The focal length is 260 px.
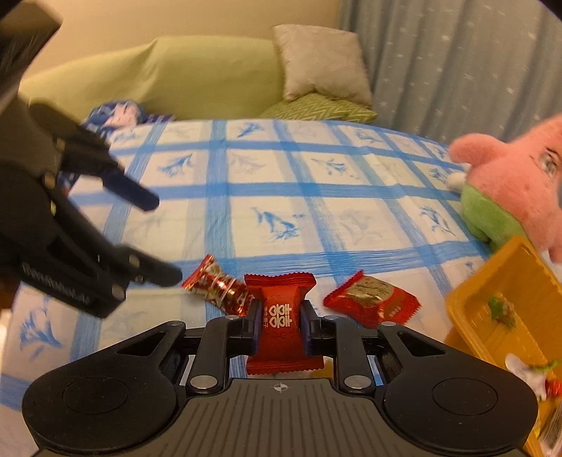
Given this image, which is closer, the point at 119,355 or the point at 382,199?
the point at 119,355

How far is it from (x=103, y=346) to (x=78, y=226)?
108 millimetres

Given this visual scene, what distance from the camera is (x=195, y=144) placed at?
14.29 inches

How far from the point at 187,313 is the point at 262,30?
1446mm

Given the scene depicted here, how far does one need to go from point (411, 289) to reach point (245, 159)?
26.2 centimetres

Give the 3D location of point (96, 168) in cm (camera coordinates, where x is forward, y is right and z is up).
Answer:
(14.0, -12.4, 5.0)

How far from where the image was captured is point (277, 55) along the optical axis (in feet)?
3.245

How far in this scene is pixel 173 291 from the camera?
194 mm

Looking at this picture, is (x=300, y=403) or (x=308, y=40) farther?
(x=308, y=40)

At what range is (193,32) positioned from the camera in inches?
38.20

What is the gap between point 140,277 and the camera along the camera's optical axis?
131 millimetres

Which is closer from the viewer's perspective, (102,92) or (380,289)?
(380,289)

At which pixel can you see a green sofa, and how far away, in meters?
[169,81], 0.937 meters

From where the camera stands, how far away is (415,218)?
302 mm

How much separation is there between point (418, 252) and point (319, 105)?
2.636ft

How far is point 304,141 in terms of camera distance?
411 mm

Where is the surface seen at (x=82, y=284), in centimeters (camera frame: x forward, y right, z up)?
(8.9, -8.5, -1.8)

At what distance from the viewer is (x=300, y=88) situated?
948 millimetres
